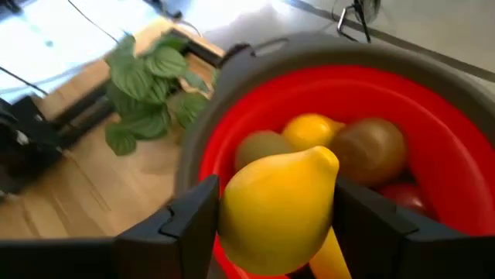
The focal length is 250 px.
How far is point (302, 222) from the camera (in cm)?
8.6
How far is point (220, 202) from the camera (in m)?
0.10
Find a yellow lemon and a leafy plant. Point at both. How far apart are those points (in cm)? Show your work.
Yellow lemon: pixel (277, 198), depth ≈ 8.6 cm
Leafy plant: pixel (148, 97), depth ≈ 34.9 cm
Difference across the image ≈ 17.2 cm
Depth difference = 34.9 - 8.6 = 26.3 cm
Straight-line distance = √(difference across the image² + depth difference²) = √(17.2² + 26.3²) = 31.4 cm
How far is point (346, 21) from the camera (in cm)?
181.1
